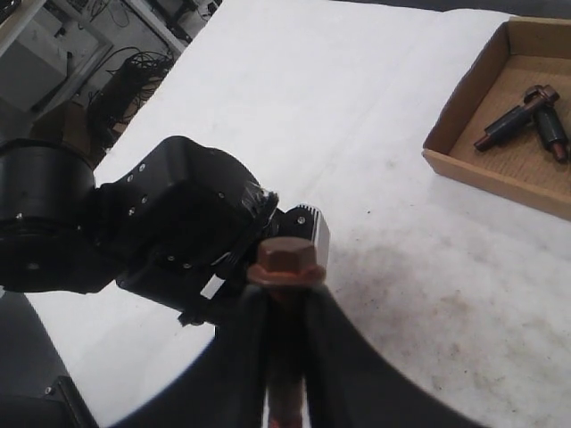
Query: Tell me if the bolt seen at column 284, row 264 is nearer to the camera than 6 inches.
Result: yep
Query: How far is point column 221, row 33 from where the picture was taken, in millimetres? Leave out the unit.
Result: 719
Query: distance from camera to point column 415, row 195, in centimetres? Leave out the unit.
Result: 40.9
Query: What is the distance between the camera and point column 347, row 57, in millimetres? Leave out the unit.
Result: 542
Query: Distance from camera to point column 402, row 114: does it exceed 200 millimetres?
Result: yep
